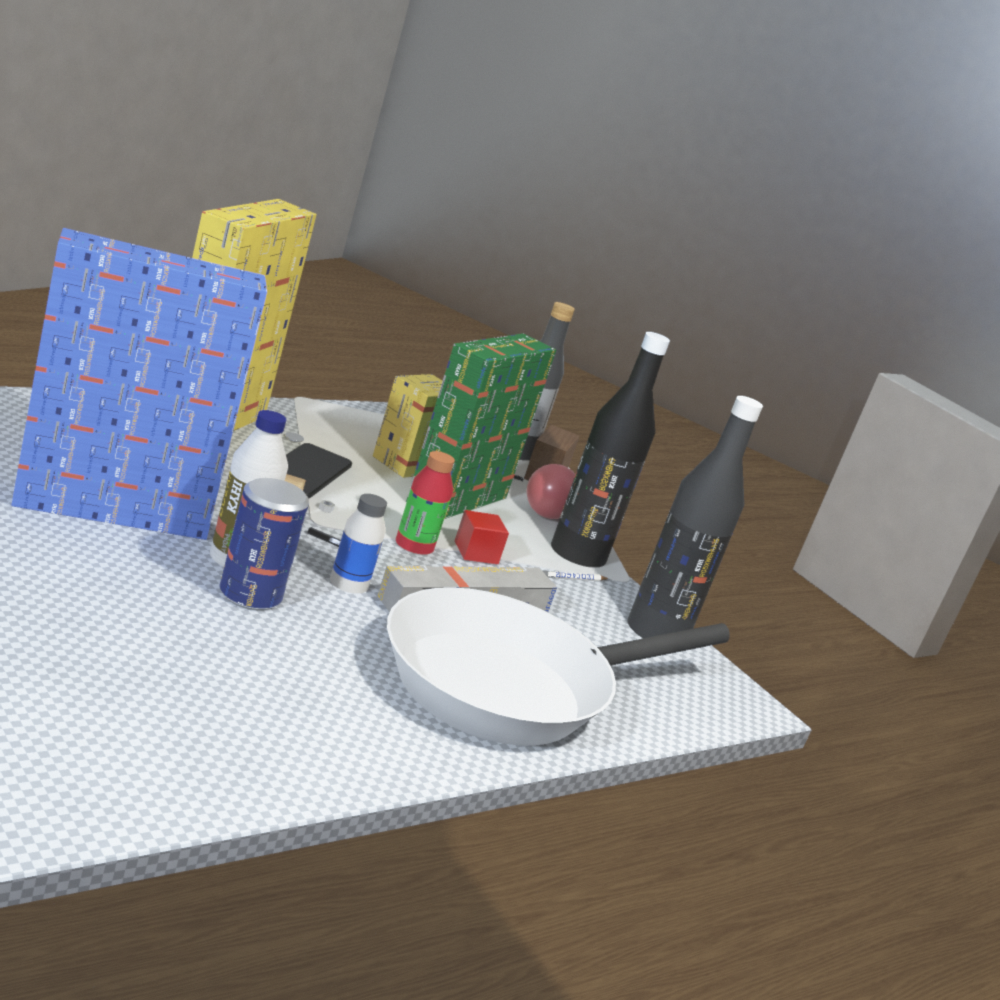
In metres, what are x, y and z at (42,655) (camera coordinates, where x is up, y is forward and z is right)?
(-0.137, 1.187, -0.404)

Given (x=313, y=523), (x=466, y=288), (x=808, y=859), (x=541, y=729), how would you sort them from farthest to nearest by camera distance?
(x=466, y=288)
(x=808, y=859)
(x=313, y=523)
(x=541, y=729)

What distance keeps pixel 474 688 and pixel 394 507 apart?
0.397m

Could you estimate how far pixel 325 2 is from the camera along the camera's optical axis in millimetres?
5004

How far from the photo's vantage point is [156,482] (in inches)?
56.08

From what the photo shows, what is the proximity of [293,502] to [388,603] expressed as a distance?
0.180 meters

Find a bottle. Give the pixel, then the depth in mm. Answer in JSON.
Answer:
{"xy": [426, 505], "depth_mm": 1564}

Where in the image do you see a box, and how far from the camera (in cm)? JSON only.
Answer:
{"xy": [406, 422], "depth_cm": 176.3}

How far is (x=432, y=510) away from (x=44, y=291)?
10.586ft

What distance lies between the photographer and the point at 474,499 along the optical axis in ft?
5.719

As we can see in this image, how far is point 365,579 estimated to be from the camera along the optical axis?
1458 mm

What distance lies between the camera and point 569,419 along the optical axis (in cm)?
482.8

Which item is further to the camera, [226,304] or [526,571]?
[526,571]

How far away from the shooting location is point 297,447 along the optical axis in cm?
174.4

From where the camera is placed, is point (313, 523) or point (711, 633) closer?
point (711, 633)

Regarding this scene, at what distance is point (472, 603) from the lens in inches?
57.04

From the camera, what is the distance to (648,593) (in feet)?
5.120

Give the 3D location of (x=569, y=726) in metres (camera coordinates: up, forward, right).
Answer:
(-0.216, 1.281, 0.066)

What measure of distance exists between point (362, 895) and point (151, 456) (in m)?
1.116
